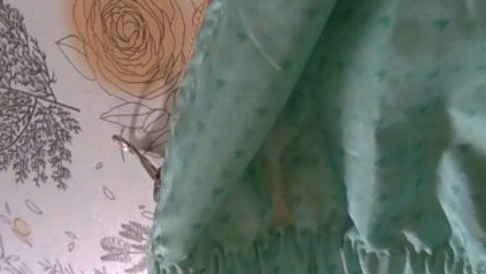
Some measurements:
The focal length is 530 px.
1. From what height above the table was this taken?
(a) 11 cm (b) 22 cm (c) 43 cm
a
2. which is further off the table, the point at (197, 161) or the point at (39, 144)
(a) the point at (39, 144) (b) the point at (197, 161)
b
